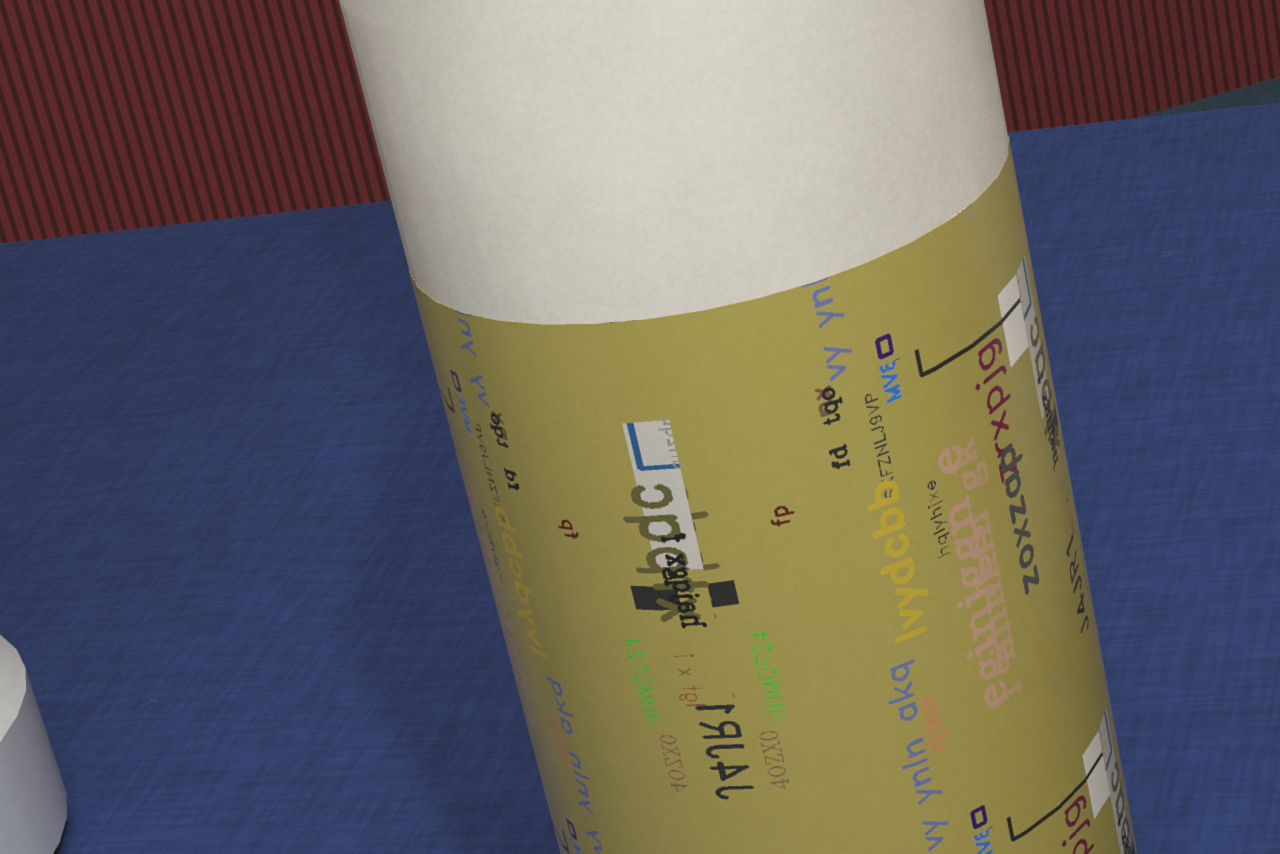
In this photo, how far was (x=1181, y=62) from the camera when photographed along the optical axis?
3.30 metres

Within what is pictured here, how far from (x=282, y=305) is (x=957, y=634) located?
474 mm

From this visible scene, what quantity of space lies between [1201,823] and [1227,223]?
25.9cm

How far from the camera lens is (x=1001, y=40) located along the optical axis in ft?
10.68

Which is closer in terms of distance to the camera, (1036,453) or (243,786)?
(1036,453)

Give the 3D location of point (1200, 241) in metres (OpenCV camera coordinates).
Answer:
(0.129, -0.043, 0.759)

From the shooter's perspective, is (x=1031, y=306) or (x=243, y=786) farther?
(x=243, y=786)

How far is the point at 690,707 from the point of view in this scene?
400mm

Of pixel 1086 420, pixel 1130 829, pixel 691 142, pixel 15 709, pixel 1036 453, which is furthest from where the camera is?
pixel 1086 420

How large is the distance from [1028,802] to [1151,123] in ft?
1.47

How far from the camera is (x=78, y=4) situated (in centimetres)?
304.3

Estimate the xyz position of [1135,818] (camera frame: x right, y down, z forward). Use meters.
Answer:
(0.081, 0.064, 0.542)

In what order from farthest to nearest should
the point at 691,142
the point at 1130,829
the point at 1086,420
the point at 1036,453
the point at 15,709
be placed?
the point at 1086,420, the point at 15,709, the point at 1130,829, the point at 1036,453, the point at 691,142

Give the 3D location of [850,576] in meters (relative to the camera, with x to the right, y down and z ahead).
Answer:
(0.025, 0.018, 0.392)

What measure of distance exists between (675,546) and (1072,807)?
0.07m

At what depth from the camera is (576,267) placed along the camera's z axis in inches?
14.86

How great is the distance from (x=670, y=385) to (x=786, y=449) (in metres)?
0.02

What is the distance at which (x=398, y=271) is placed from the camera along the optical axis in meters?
0.86

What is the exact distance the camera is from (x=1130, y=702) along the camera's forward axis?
57.6 centimetres

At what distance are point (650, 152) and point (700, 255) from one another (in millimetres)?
13

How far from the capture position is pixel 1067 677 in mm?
416

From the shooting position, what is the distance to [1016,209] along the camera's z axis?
15.87 inches
